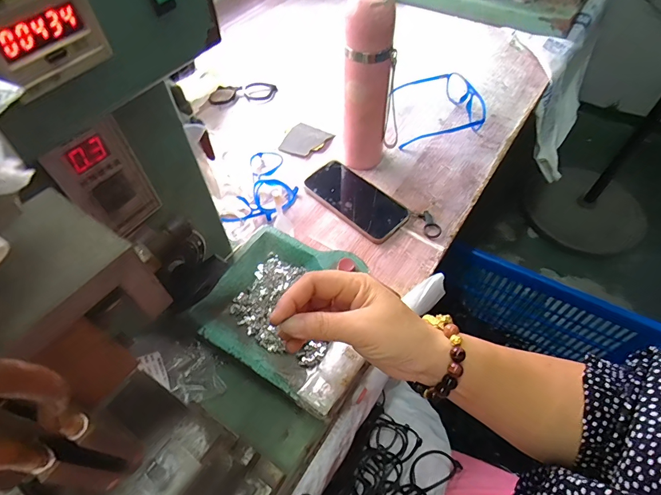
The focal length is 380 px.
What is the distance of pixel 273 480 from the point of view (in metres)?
0.32

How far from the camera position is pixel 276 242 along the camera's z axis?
0.45m

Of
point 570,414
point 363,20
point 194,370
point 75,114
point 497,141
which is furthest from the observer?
point 497,141

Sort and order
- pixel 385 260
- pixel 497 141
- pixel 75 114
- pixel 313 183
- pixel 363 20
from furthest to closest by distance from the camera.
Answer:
1. pixel 497 141
2. pixel 313 183
3. pixel 385 260
4. pixel 363 20
5. pixel 75 114

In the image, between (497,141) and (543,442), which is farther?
(497,141)

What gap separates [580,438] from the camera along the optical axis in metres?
0.29

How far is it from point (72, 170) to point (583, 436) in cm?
41.0

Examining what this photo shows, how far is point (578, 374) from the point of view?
306mm

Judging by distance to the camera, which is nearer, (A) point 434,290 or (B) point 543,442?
(B) point 543,442

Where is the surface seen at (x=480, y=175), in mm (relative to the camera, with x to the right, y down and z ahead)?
(240, -116, 603)

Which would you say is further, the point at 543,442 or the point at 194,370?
the point at 194,370

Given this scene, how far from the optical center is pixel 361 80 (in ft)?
1.62

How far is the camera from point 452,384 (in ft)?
0.94

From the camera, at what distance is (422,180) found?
599 millimetres

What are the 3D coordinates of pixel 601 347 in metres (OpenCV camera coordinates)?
(0.677, 0.250, 0.933)

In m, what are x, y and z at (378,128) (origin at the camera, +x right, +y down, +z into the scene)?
(0.072, -0.177, 0.565)

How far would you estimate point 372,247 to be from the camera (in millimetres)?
526

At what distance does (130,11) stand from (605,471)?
17.11 inches

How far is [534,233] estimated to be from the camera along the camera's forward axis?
1469 millimetres

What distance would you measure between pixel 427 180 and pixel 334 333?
0.39 m

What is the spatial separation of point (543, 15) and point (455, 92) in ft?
1.16

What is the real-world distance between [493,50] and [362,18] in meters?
0.56

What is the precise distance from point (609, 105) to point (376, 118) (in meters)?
1.81
